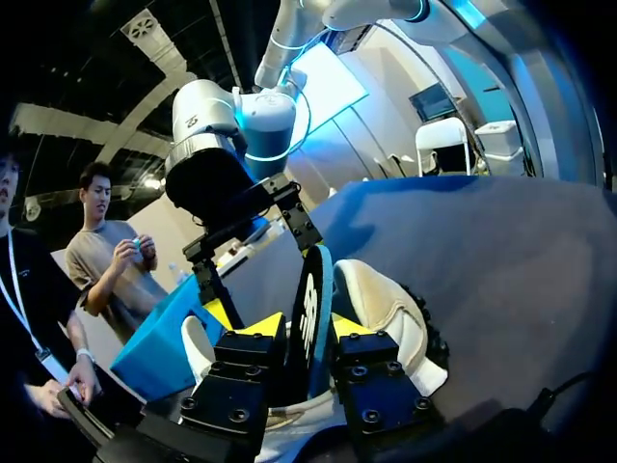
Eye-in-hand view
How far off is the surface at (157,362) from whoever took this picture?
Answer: 0.26 m
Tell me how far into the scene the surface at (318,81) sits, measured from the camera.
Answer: 1.38 m
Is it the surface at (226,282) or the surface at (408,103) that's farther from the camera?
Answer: the surface at (408,103)
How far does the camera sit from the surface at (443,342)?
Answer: 0.13 m
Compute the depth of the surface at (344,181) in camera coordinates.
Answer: 2.06 m
